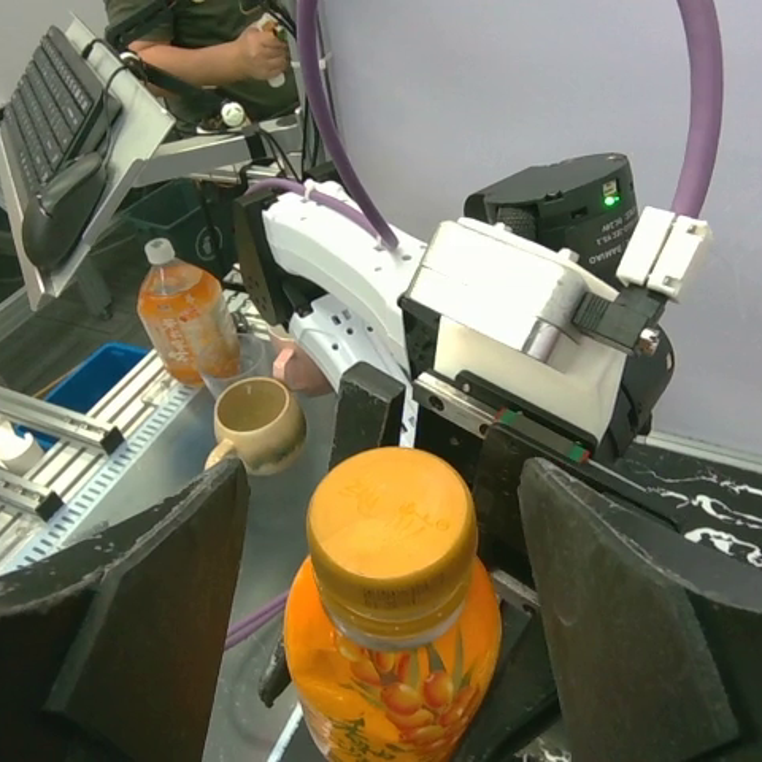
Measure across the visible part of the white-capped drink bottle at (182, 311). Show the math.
True size ≈ 10.4 cm
Edges: (144, 326), (223, 297)
Apparent size = √((223 − 144)² + (326 − 297)²) = 84 px
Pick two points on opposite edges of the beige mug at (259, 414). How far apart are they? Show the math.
True size ≈ 11.1 cm
Edges: (259, 377), (259, 475)
Apparent size = 475 − 377 = 98 px
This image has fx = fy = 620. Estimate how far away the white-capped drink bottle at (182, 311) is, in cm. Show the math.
Depth = focal length × true size ÷ apparent size = 620 × 10.4 ÷ 84 = 76.8 cm
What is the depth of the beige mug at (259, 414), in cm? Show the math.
Depth = focal length × true size ÷ apparent size = 620 × 11.1 ÷ 98 = 70.2 cm
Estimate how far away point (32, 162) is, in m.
0.59
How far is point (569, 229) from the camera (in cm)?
22.2
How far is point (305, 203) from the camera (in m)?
0.44
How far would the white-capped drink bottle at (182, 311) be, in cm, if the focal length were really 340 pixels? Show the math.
Depth = focal length × true size ÷ apparent size = 340 × 10.4 ÷ 84 = 42.1 cm
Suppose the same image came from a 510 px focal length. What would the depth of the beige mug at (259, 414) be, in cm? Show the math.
Depth = focal length × true size ÷ apparent size = 510 × 11.1 ÷ 98 = 57.8 cm
